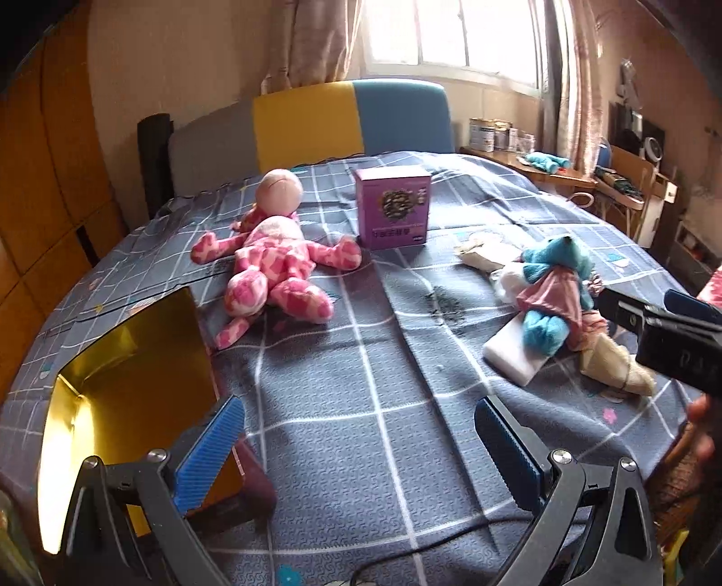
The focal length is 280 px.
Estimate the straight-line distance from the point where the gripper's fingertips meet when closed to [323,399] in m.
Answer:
0.110

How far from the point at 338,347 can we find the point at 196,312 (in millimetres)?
160

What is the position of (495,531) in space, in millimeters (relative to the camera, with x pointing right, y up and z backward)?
(94, -149, -129)

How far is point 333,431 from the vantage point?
20.5 centimetres

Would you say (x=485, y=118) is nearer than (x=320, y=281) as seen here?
No

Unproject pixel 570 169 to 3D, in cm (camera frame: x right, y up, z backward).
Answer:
(107.6, 73.9, -95.1)

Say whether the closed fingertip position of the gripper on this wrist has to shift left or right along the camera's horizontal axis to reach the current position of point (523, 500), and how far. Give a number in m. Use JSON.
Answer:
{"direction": "right", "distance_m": 0.051}

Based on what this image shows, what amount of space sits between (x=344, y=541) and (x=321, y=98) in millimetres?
1130

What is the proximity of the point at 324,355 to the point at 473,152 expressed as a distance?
125.4 cm

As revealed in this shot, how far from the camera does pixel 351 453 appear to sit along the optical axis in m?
0.191

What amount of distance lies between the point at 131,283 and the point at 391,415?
0.594 m

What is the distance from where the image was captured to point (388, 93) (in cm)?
78.3

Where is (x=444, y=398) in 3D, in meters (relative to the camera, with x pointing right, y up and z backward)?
(0.072, -0.070, -0.218)

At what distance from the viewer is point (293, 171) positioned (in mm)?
754

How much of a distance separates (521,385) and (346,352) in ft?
0.564

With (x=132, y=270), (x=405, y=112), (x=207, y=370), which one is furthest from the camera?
(x=405, y=112)

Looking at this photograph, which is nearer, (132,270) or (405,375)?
(405,375)

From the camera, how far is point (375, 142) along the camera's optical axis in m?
0.865

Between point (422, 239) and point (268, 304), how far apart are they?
25.5 centimetres

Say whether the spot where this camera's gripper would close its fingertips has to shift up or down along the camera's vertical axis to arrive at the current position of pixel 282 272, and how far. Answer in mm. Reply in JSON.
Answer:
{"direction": "up", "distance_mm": 82}

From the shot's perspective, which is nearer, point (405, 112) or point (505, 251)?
point (505, 251)

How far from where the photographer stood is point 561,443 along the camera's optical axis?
0.168 m

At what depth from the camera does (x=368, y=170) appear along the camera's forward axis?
1.215 feet

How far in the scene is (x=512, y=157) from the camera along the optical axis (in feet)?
3.237

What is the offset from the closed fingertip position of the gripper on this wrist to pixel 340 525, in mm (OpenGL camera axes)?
(-12, -107, -17)

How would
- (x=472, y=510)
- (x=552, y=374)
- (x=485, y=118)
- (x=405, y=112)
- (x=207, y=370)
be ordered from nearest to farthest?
(x=472, y=510) < (x=552, y=374) < (x=207, y=370) < (x=405, y=112) < (x=485, y=118)

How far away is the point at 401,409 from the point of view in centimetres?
21.9
